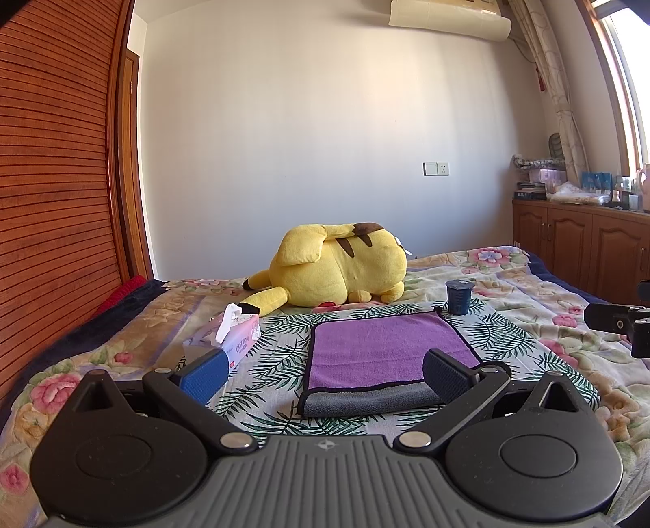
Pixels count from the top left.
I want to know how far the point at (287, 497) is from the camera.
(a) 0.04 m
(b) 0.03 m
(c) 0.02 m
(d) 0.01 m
a

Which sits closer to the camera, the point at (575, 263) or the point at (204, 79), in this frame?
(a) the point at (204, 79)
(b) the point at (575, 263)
b

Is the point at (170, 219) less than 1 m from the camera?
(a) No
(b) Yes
a

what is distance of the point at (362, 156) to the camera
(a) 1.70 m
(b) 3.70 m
a

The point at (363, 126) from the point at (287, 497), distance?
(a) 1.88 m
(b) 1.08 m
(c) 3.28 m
a

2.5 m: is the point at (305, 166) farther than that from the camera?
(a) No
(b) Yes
a

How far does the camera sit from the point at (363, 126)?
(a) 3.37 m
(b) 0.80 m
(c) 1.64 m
c

